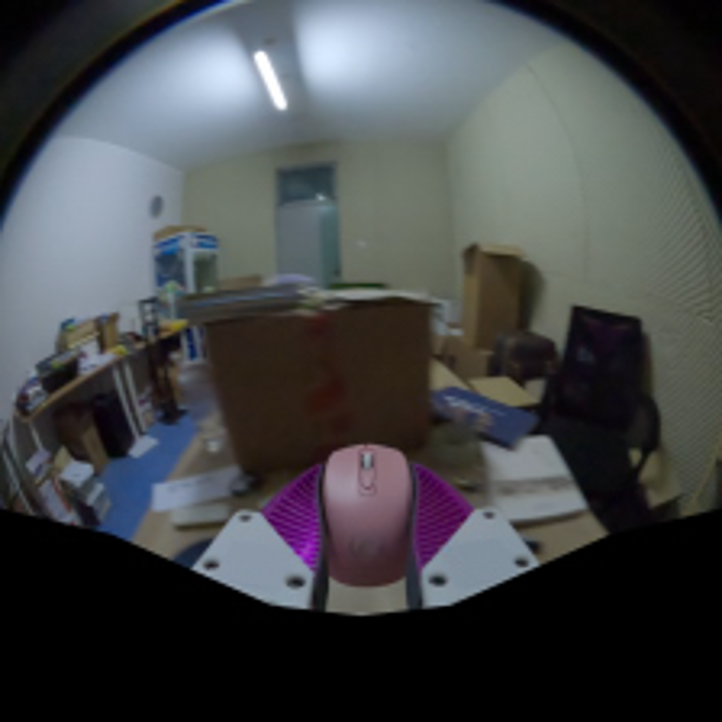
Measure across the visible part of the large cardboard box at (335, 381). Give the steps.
Physical span: about 38.4 cm
Opposite edges: (221, 398), (426, 369)
Span in pixels = sqrt((426 - 221)^2 + (398 - 369)^2) = 207 px
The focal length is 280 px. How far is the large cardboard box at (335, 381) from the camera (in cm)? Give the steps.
Distance = focal length * physical span / span in pixels = 280 * 38.4 / 207 = 51.9 cm
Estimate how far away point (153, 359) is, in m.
2.06
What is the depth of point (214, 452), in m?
0.59
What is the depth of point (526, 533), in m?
0.32
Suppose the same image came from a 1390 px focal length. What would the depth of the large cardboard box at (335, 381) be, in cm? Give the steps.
Distance = focal length * physical span / span in pixels = 1390 * 38.4 / 207 = 257.9 cm
